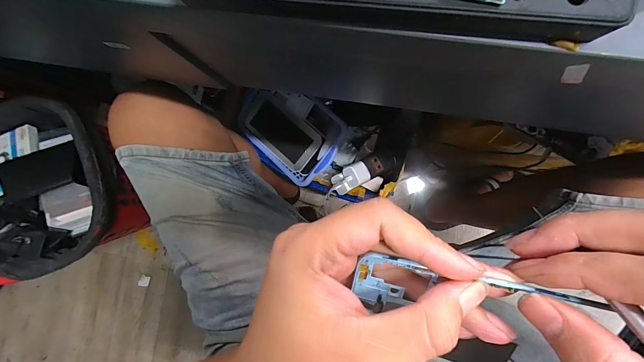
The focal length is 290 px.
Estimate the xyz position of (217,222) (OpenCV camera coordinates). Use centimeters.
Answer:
(-12.5, 5.0, 35.2)

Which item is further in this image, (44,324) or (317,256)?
(44,324)

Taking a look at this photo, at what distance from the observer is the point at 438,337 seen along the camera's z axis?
0.120m

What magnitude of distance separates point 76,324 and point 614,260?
1.287 meters

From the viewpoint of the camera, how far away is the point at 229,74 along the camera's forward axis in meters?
0.308

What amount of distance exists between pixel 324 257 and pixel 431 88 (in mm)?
479

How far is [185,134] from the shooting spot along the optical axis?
36.4 cm

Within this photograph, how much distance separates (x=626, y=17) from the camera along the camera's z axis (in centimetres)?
10.4

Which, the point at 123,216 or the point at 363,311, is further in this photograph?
the point at 123,216

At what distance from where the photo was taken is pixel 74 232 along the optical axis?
0.588 m

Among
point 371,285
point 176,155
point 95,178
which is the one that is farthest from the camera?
point 95,178

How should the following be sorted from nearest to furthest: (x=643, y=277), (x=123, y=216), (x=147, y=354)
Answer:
(x=643, y=277), (x=123, y=216), (x=147, y=354)

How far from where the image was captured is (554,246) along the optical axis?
0.133 meters

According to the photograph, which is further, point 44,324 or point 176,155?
point 44,324

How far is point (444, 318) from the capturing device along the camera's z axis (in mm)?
123

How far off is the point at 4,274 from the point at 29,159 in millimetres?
230

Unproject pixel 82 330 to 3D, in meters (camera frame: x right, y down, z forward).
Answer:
(-0.765, 0.477, 0.943)

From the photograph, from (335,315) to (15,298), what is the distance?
1316mm

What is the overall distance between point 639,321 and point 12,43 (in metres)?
0.791

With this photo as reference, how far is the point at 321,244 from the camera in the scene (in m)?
0.134

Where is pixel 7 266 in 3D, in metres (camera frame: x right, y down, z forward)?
(-0.613, 0.168, 0.575)

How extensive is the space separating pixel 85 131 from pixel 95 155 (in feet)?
0.157

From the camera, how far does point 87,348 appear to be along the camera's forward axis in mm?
949
